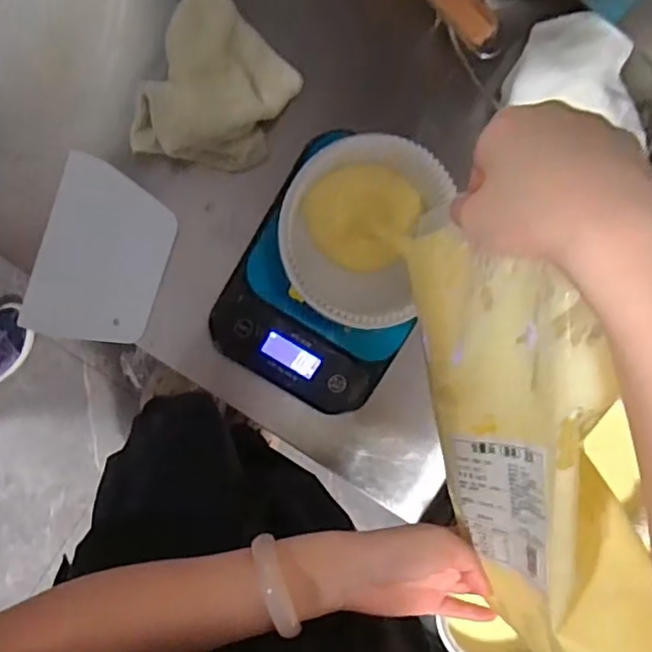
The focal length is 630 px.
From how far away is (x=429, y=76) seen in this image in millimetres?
607

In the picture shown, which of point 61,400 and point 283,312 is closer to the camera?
point 283,312

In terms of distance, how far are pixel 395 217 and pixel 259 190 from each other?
12.2 centimetres

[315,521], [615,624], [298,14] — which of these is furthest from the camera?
[315,521]

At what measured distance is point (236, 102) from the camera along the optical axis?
0.547 m

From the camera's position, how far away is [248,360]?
0.557m

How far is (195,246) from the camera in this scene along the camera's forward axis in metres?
0.557

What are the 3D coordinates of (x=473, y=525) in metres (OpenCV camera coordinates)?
(0.090, 0.128, 0.399)

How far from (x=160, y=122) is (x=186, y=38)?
0.065 metres

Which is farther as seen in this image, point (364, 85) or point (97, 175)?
point (364, 85)

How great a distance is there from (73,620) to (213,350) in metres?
0.288

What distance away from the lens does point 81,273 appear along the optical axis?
537 mm

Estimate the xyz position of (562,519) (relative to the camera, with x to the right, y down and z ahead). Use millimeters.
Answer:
(105, 90, 294)

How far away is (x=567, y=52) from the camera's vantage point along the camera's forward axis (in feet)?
1.829

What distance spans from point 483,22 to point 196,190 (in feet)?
0.828

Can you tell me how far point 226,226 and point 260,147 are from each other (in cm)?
6.8

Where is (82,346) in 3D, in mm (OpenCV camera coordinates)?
(-504, 44, 1245)

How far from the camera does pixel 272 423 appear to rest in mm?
569

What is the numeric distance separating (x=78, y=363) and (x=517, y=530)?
3.560ft

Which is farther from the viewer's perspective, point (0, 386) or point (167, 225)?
point (0, 386)

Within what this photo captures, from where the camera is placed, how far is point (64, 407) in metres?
1.243

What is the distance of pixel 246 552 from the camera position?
14.45 inches

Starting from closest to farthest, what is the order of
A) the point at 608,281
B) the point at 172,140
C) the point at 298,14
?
the point at 608,281, the point at 172,140, the point at 298,14
